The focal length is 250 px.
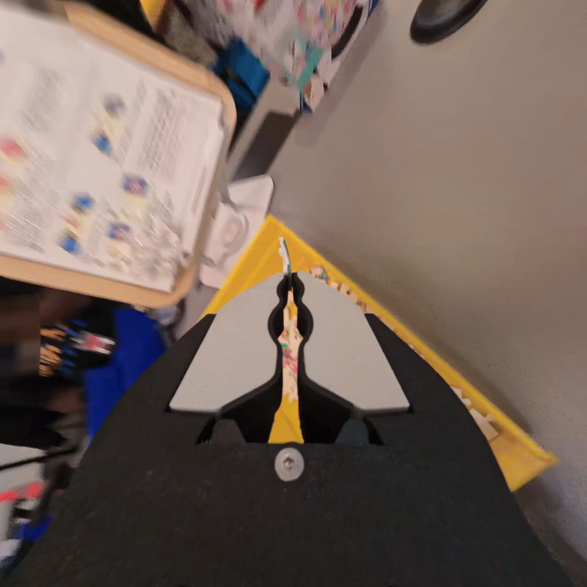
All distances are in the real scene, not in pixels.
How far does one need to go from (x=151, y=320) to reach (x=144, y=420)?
2.281ft

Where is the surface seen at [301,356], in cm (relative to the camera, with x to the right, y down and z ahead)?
(0.3, 2.0, 7.7)

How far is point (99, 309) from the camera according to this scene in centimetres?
102.1

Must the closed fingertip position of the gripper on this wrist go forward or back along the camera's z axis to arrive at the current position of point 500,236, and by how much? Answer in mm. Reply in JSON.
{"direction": "forward", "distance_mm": 83}

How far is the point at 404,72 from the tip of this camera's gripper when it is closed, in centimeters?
37.1

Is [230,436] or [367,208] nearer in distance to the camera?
[230,436]

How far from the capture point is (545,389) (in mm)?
188

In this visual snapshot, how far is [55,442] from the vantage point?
6.341 ft

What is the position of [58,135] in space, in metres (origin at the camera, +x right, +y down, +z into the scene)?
(-0.282, -0.190, 0.296)

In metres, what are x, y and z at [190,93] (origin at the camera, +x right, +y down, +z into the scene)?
(-0.144, -0.279, 0.343)

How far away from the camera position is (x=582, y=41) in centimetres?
21.9

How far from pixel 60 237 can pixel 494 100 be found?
0.505m

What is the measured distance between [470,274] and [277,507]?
26.2 centimetres

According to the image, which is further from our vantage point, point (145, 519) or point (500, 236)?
point (500, 236)

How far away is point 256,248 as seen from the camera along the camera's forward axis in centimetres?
29.6

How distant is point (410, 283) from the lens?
0.267 metres

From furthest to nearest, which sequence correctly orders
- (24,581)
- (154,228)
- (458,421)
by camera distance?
(154,228) > (458,421) > (24,581)

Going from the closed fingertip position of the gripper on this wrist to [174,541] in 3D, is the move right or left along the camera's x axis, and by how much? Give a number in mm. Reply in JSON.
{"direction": "left", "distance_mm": 18}

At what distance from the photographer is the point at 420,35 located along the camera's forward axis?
31.9 cm

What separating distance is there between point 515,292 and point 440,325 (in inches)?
2.52

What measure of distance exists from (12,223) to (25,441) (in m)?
2.419

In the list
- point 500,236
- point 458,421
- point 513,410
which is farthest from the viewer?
point 500,236

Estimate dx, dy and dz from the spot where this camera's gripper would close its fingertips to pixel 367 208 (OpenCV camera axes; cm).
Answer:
(9.8, -10.1, 17.7)

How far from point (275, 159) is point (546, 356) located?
18.73 inches

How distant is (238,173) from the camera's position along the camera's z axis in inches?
21.51

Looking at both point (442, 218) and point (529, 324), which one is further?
point (442, 218)

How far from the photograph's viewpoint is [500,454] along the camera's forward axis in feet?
0.572
